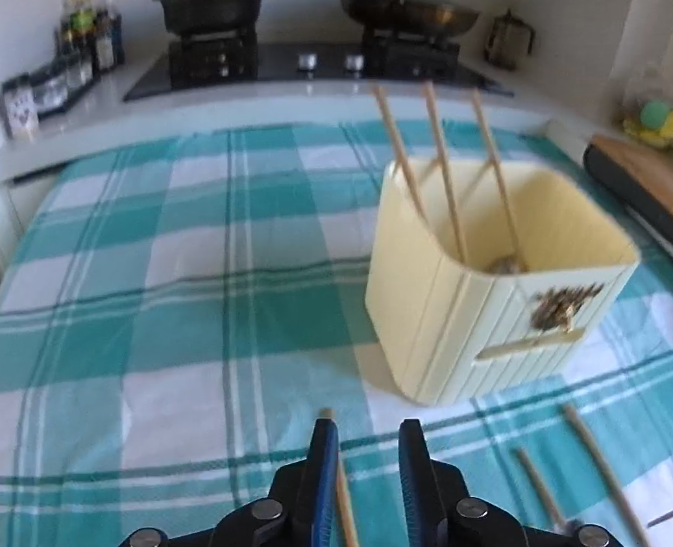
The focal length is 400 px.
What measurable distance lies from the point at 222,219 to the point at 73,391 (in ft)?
0.760

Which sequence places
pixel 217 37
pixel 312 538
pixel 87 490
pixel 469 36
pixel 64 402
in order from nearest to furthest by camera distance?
1. pixel 312 538
2. pixel 87 490
3. pixel 64 402
4. pixel 217 37
5. pixel 469 36

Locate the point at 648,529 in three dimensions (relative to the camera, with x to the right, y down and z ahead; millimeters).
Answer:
(231, 181, 182)

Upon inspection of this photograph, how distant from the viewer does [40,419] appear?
228mm

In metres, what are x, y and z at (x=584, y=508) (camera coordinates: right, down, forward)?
(0.170, 0.157, 0.201)

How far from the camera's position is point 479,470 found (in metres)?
0.227

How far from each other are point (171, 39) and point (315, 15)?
0.396 m

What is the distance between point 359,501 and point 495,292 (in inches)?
5.71

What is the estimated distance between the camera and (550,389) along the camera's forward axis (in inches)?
10.91

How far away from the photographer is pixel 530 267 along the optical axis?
0.327m

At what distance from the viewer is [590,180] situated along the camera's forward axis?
23.25 inches

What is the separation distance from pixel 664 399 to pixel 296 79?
695 millimetres

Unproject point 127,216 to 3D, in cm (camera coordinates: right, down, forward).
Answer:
(-24.2, -7.3, 41.9)

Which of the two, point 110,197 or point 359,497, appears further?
point 110,197

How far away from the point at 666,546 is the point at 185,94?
82.1cm

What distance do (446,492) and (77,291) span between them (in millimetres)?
373

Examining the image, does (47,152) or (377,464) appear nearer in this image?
(377,464)

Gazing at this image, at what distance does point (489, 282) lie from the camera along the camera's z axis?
0.184 metres

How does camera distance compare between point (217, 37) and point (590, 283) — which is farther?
point (217, 37)

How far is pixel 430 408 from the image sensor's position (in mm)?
263

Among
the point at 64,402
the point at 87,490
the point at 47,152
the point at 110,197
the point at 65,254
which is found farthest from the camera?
the point at 47,152

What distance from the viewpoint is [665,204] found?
17.25 inches

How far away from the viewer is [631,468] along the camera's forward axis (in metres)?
0.222
